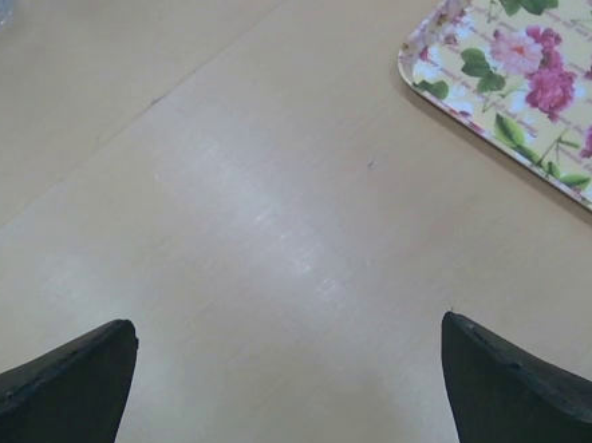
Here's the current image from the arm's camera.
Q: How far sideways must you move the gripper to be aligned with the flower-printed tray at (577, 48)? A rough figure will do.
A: 18 centimeters right
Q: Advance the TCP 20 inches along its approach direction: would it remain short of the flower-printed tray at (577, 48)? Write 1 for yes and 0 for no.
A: 0
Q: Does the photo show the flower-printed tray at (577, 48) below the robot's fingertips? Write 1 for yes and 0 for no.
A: 0
